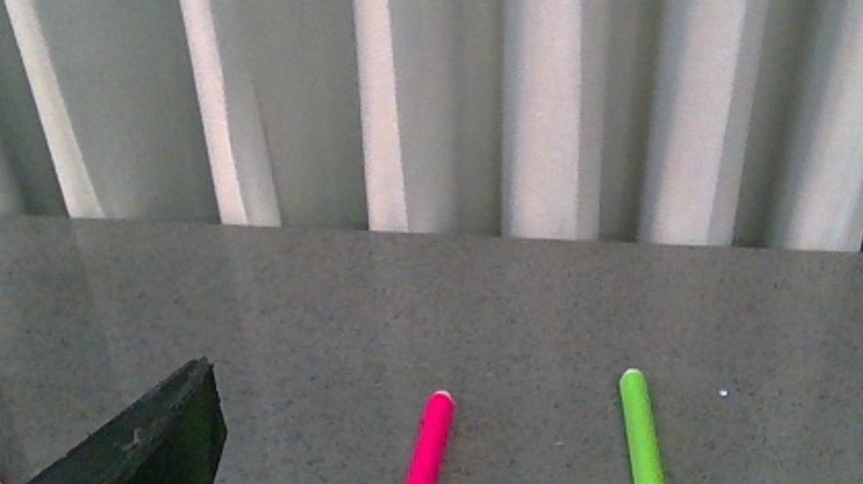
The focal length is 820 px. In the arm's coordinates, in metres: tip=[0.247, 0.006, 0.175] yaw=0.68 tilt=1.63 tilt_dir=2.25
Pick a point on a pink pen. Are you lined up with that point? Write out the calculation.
Pink pen: pixel (427, 460)
Where the gripper would land if lowered vertically: below the image
Error right in the image ≈ -0.042 m
Error up in the image ≈ 0.242 m
Image right, in the arm's axes = (cos(yaw), sin(yaw)) = (cos(0.68), sin(0.68)) = (0.778, 0.629)
Image up, in the arm's axes = (-sin(yaw), cos(yaw)) = (-0.629, 0.778)
Move = error right × image right + error up × image up = -0.042 × (0.778, 0.629) + 0.242 × (-0.629, 0.778) = (-0.185, 0.162) m
Target = tip + move = (0.247, 0.006) + (-0.185, 0.162) = (0.062, 0.168) m
Length of the move = √((-0.185)² + 0.162²) = 0.246 m
Lined up (within 0.02 m)? 0.246 ≥ 0.02, so no
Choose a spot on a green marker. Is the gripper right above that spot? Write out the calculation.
Green marker: pixel (647, 470)
Where the gripper would land if lowered vertically: below the image
Error right in the image ≈ 0.072 m
Error up in the image ≈ 0.237 m
Image right, in the arm's axes = (cos(yaw), sin(yaw)) = (cos(0.68), sin(0.68)) = (0.778, 0.629)
Image up, in the arm's axes = (-sin(yaw), cos(yaw)) = (-0.629, 0.778)
Move = error right × image right + error up × image up = 0.072 × (0.778, 0.629) + 0.237 × (-0.629, 0.778) = (-0.093, 0.230) m
Target = tip + move = (0.247, 0.006) + (-0.093, 0.230) = (0.154, 0.236) m
Length of the move = √((-0.093)² + 0.230²) = 0.248 m
Lined up (within 0.02 m)? 0.248 ≥ 0.02, so no
